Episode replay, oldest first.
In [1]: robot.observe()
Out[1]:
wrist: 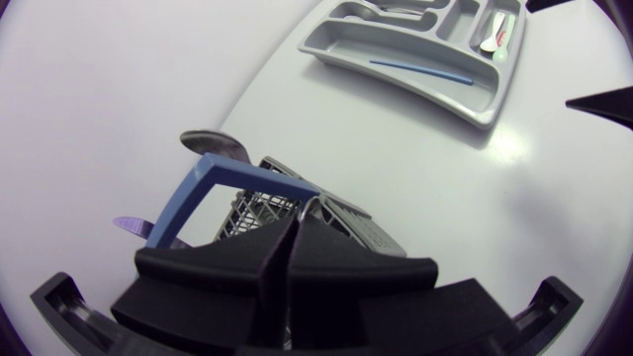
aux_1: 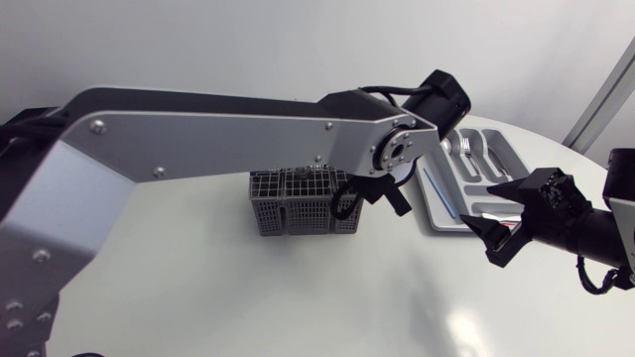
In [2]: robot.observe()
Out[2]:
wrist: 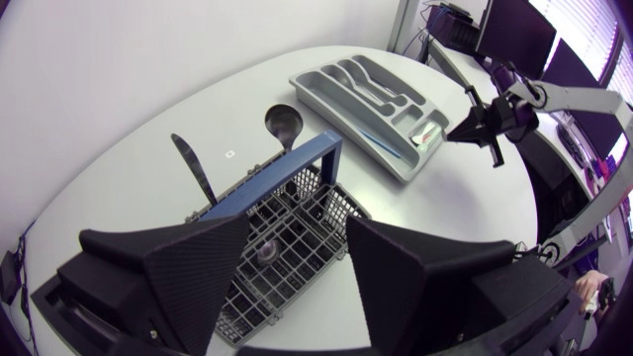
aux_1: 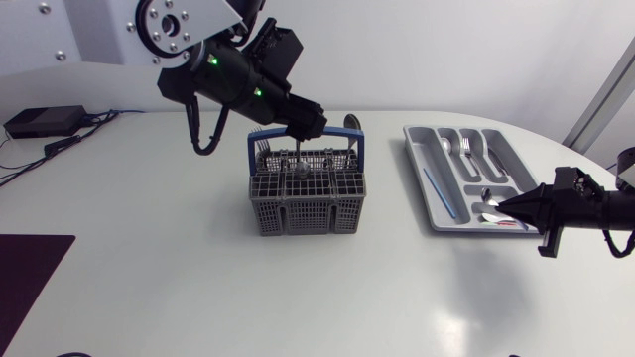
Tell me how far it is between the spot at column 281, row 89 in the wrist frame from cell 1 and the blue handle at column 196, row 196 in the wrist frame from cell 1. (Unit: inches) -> 16.0
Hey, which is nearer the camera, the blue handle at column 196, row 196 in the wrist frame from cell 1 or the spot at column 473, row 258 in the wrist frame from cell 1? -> blue handle at column 196, row 196 in the wrist frame from cell 1
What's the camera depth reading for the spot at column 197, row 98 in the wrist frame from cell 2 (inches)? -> 21.4
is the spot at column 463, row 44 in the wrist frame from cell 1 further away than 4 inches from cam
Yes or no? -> Yes.
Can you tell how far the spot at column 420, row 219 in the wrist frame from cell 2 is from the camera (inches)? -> 14.9
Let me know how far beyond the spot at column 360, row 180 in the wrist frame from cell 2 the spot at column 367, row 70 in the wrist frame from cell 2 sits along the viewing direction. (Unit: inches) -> 8.5
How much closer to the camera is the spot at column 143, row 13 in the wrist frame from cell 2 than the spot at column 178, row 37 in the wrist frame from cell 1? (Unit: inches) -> 4.2
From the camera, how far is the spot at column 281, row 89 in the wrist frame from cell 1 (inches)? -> 18.6
